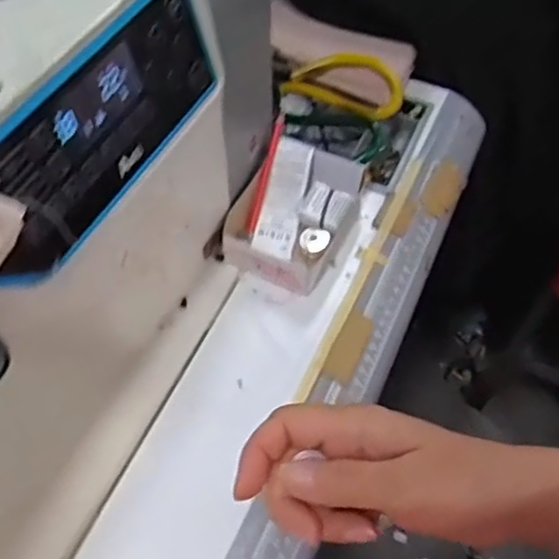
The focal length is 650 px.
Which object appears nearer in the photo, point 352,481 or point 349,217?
point 352,481

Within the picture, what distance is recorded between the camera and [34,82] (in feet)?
0.81

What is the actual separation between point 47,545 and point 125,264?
0.552 feet

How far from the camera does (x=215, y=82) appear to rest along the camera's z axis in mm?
350

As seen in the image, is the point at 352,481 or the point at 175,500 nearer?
the point at 352,481

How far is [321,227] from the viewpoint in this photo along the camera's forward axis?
1.555 feet

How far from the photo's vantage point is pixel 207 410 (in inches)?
16.29

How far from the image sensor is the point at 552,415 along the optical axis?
1.19 m

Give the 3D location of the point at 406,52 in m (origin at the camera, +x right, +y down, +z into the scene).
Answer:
(0.109, -0.194, 0.558)

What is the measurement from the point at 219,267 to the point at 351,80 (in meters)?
0.20

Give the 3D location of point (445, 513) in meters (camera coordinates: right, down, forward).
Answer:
(0.071, 0.100, 0.286)

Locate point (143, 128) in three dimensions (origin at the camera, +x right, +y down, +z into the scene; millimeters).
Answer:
(-65, -72, 309)

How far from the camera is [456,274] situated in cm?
121.9

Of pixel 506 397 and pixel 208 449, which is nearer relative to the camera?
pixel 208 449

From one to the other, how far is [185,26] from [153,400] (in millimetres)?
228

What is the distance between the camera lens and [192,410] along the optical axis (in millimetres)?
415

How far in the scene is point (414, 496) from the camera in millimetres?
287

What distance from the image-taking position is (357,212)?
1.624 feet

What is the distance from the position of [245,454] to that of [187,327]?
0.15m

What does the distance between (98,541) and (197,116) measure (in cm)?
25.0

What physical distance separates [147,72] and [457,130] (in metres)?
0.33

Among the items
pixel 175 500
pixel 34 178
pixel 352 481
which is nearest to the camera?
pixel 34 178

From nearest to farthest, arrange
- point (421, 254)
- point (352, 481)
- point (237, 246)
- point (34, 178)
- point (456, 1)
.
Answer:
point (34, 178), point (352, 481), point (237, 246), point (421, 254), point (456, 1)
